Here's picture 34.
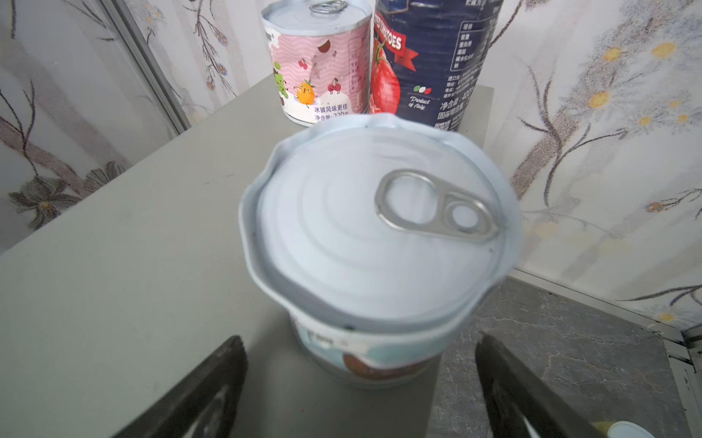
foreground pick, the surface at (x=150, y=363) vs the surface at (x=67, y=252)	the surface at (x=150, y=363)
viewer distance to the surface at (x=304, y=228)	8.3 cm
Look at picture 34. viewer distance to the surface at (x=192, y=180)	15.7 cm
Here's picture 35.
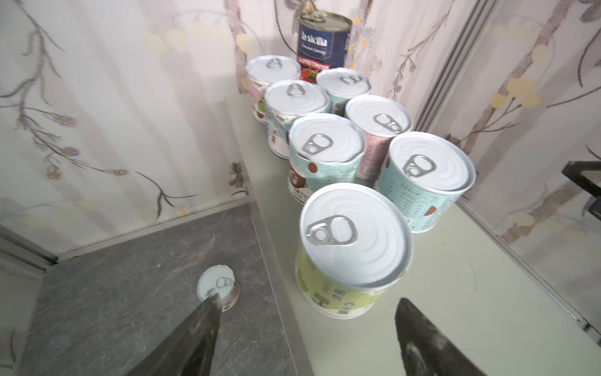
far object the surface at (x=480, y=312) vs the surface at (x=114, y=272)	the surface at (x=114, y=272)
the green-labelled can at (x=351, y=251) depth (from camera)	13.3 cm
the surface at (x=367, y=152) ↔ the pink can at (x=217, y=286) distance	40.3 cm
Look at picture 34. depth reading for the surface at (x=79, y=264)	12.1 cm
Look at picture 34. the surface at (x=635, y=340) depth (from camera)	43.5 cm
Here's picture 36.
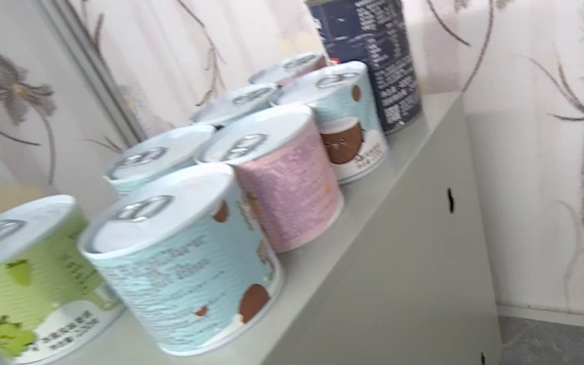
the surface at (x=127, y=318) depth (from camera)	27.6 cm
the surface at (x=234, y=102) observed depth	36.8 cm
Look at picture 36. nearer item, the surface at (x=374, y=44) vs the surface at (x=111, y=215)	the surface at (x=111, y=215)
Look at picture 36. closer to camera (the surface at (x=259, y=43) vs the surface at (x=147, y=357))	the surface at (x=147, y=357)
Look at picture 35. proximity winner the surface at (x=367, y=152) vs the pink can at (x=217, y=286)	the surface at (x=367, y=152)
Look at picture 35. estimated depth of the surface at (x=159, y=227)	58.0 cm
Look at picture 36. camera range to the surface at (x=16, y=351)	26.5 cm
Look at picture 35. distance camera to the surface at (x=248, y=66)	28.3 cm
